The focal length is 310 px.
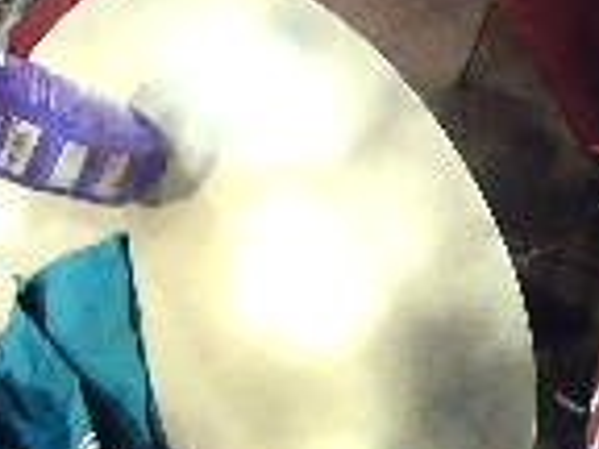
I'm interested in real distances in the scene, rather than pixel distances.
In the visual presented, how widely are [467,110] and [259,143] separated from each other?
0.866 meters

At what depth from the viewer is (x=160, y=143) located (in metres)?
0.171

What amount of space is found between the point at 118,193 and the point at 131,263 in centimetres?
5.2

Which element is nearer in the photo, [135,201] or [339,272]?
[339,272]

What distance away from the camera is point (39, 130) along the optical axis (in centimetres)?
9.7

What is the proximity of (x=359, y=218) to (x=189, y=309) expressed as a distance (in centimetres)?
9.7

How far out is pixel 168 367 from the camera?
0.160 m

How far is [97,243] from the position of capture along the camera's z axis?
18.9cm

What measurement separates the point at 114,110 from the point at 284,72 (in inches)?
4.01

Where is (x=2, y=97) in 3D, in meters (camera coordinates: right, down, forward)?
(-0.120, -0.044, 0.083)

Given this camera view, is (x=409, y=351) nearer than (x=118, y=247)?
Yes

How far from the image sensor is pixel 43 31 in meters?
0.530

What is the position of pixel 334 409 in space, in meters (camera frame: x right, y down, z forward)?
(0.016, 0.075, 0.123)

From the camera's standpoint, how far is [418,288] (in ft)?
0.376

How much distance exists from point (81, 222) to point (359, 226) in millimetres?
213

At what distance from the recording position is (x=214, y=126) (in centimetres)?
16.3

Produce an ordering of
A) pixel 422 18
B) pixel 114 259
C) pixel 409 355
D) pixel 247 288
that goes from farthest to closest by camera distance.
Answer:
pixel 422 18, pixel 114 259, pixel 247 288, pixel 409 355

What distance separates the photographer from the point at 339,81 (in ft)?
0.435

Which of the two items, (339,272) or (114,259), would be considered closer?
(339,272)

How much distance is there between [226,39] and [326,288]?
0.154 metres

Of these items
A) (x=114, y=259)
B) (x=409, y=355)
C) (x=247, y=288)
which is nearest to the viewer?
(x=409, y=355)

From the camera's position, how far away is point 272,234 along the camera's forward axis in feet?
0.465

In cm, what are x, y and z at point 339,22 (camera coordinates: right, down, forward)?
(2.3, -9.7, 13.4)
